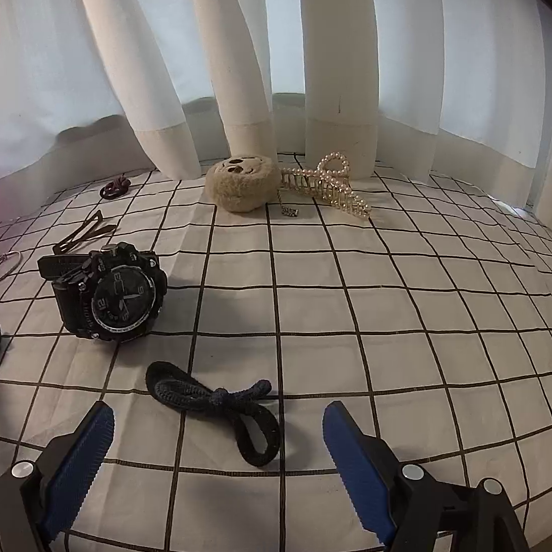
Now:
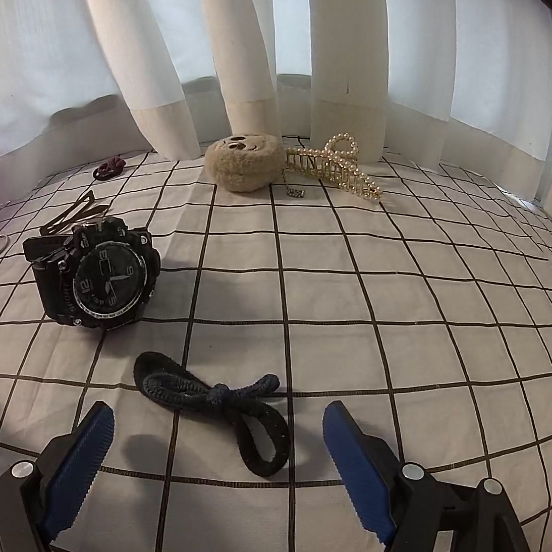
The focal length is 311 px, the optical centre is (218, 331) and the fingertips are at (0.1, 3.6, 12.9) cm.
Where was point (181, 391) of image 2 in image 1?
[187, 394]
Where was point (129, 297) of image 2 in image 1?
[140, 313]
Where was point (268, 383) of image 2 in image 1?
[261, 387]
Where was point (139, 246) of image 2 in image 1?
[148, 269]
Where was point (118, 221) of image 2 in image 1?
[130, 246]
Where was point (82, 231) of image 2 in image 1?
[99, 256]
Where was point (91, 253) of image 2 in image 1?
[107, 275]
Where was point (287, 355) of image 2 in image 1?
[279, 363]
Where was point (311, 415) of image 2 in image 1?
[300, 414]
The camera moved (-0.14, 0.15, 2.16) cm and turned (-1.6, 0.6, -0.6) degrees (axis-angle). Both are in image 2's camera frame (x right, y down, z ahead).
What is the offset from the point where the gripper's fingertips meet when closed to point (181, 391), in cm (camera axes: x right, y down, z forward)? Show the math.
Same point in image 1: (187, 394)
Lens distortion: small
With the camera's turn undone = (187, 394) rotated by (1.6, -0.6, 0.6) degrees = (183, 385)
Disparity in y = 385 − 391 = -6 px, too small to triangulate
Depth ≈ 12.0 cm
Right of the camera = (x − centre x) × depth / focal length = (181 − 218) × 12.0 / 311 = -1.4 cm
Down from the camera = (y − centre y) × depth / focal length = (391 − 331) × 12.0 / 311 = 2.3 cm
Offset = (right, down, depth) − fingertips = (-1.4, 2.3, 12.0) − (0.1, 3.6, 12.9) = (-1.5, -1.3, -0.9) cm
Between the fingers? maybe
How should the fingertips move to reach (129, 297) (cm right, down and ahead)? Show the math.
Same point in image 1: (140, 313)
Lens distortion: small
With the camera's turn undone = (140, 313) rotated by (1.6, -0.6, 0.6) degrees = (137, 303)
Disparity in x = 137 − 129 = 8 px, too small to triangulate
Depth ≈ 15.3 cm
Right of the camera = (x − centre x) × depth / focal length = (129 − 218) × 15.3 / 311 = -4.4 cm
Down from the camera = (y − centre y) × depth / focal length = (297 − 331) × 15.3 / 311 = -1.7 cm
Offset = (right, down, depth) − fingertips = (-4.4, -1.7, 15.3) − (0.1, 3.6, 12.9) = (-4.5, -5.3, 2.4) cm
Between the fingers? no
